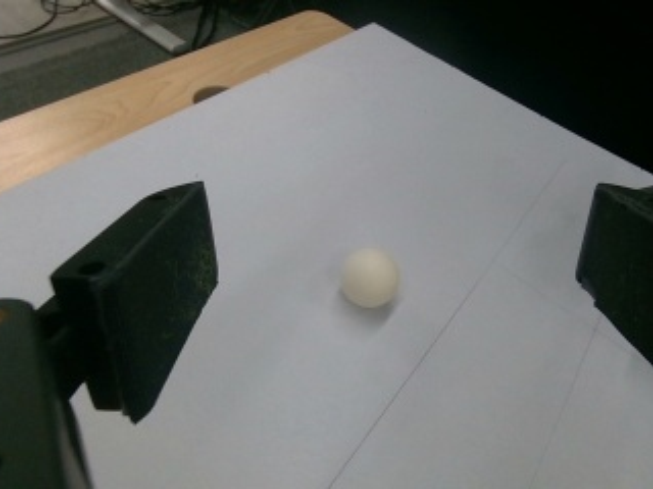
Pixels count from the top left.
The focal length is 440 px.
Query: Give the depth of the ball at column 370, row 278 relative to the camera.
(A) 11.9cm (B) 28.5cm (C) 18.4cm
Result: B
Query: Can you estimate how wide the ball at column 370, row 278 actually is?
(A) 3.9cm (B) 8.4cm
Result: A
